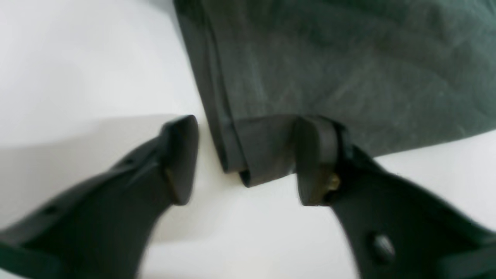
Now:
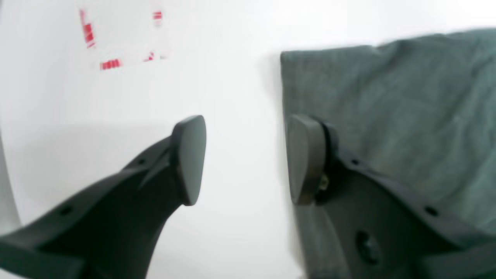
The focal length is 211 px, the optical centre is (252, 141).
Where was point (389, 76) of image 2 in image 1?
out of view
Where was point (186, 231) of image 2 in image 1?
[30, 116]
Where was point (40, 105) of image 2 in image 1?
out of view
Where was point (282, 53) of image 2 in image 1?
out of view
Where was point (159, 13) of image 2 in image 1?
out of view
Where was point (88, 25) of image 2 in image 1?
out of view
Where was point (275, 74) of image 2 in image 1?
out of view
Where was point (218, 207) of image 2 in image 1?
[81, 65]
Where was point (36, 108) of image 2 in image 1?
out of view
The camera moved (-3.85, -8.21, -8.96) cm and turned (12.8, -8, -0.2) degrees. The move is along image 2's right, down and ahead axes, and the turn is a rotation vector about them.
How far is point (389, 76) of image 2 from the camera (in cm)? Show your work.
Match in image 1: out of view, so can't triangulate
Estimated depth ≈ 18.7 cm
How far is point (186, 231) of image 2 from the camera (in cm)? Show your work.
Match in image 1: (30, 116)
Lens distortion: small
Corrected for the turn = (30, 116) rotated by (-12.8, 8, 0.2) degrees = (85, 163)
Shift in x = 85 − 186 = -101 px
Pixels from centre = 85 − 252 = -167 px
Depth = (focal length × move right − pixels from centre × move ahead) ÷ shift = (211 × (-3.85) − (-167) × (-8.96)) ÷ (-101) = (-812.35 − 1496.32) ÷ (-101) = -2308.67 ÷ (-101) = 22.9 cm
